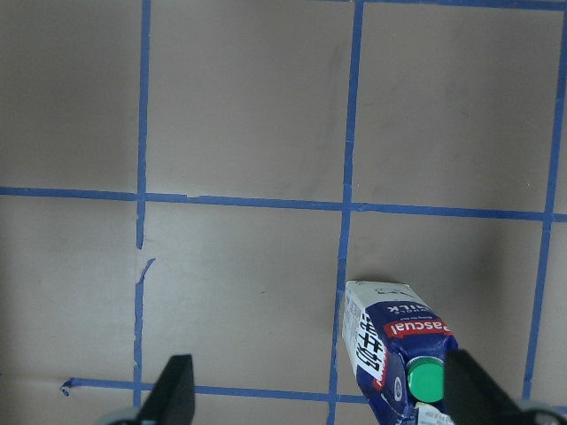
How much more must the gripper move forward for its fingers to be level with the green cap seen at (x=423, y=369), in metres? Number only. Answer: 0.140
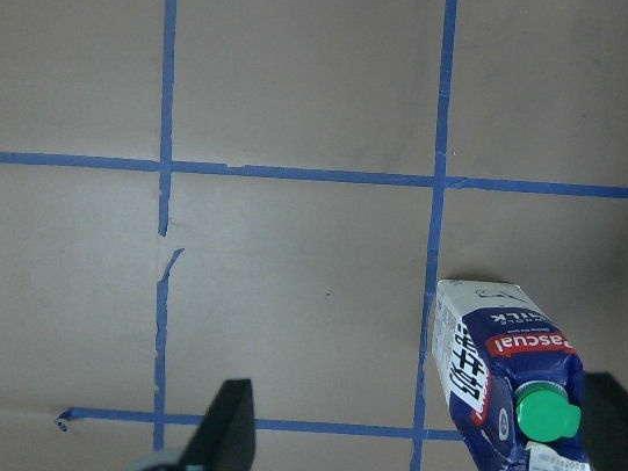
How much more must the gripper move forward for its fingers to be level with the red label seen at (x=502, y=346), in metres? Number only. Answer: 0.163
